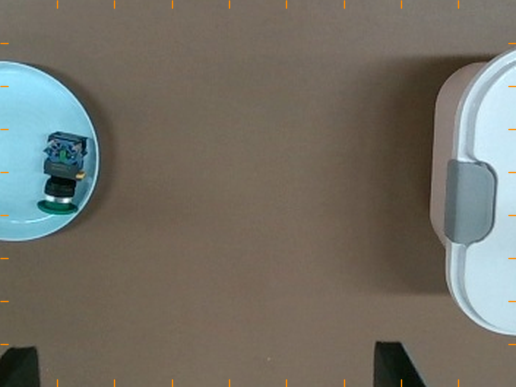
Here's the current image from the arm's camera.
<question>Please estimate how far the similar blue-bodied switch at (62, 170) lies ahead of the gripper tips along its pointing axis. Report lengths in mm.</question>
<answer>~391 mm</answer>
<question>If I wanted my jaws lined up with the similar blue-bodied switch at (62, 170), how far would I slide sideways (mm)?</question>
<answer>170 mm left</answer>
